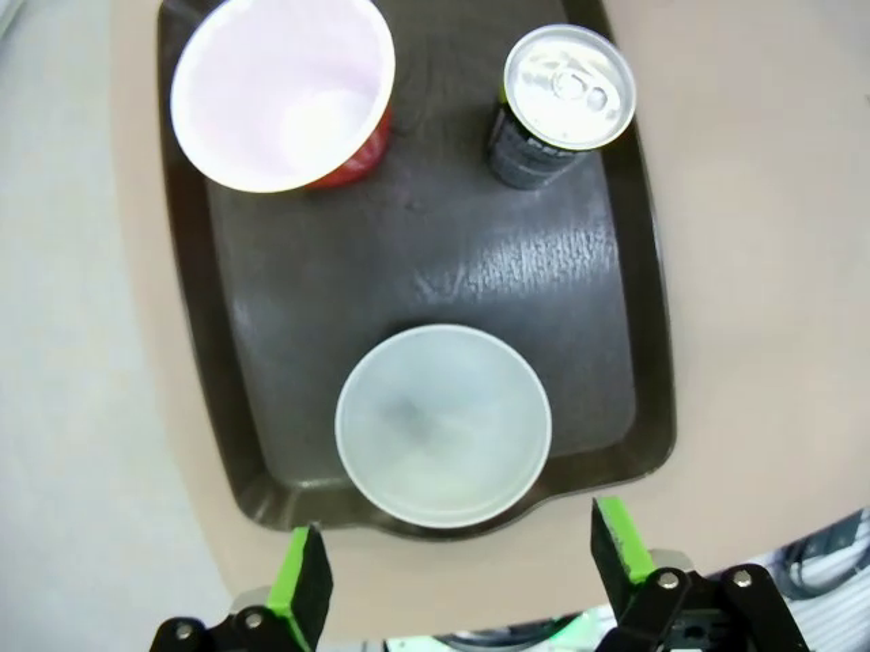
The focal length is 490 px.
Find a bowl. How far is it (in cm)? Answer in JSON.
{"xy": [443, 424], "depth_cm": 30.1}
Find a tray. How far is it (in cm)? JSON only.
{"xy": [544, 292], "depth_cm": 29.8}
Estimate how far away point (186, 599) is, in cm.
34.6
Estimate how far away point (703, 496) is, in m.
0.342
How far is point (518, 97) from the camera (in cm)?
17.3
